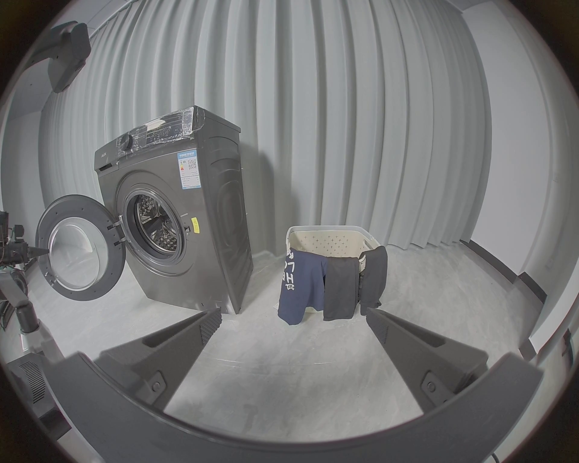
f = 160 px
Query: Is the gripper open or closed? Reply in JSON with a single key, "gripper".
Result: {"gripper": "open"}
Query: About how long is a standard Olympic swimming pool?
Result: 50 metres
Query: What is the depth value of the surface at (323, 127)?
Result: Around 812 mm.
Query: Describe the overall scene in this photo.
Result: A dark grey front-loading washing machine stands on a pale floor in front of a long, light-coloured curtain. To its right is a light-coloured basket with dark clothes, and the jaws of a gripper reach in from the bottom of the view.
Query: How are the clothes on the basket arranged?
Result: Draped over its front edge
